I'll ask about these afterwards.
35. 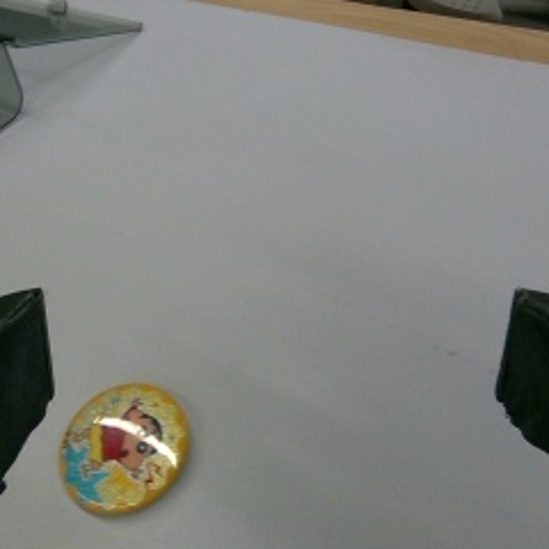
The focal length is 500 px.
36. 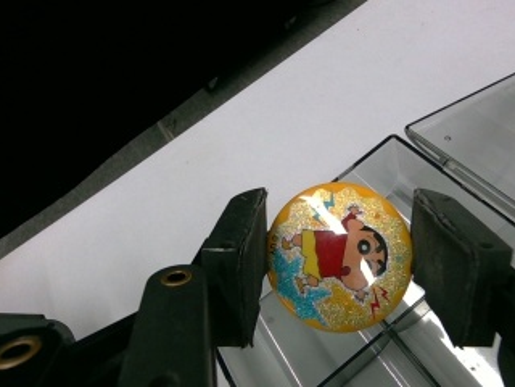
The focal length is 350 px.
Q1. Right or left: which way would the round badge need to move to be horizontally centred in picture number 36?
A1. Left

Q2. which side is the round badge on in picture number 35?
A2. Left

